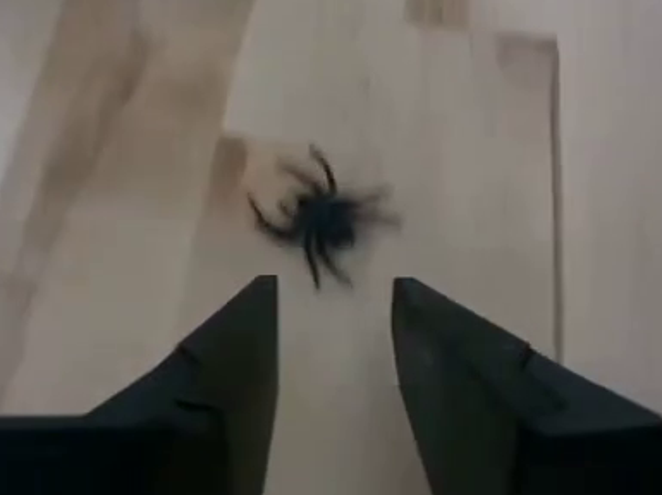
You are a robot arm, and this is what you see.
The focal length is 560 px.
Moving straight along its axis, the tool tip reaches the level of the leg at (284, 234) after one inch.
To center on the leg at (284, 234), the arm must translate left.
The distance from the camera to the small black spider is five inches.
